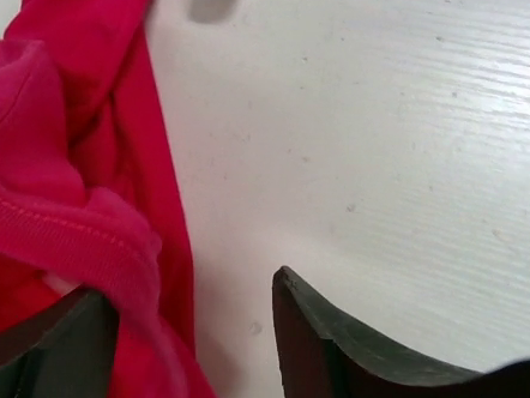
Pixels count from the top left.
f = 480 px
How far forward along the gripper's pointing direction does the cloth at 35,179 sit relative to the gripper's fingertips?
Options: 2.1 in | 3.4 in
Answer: 2.1 in
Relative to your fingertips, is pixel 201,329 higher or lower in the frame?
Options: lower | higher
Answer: lower
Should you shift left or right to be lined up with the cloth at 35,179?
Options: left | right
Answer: left
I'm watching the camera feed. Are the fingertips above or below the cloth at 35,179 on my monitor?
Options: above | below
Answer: below
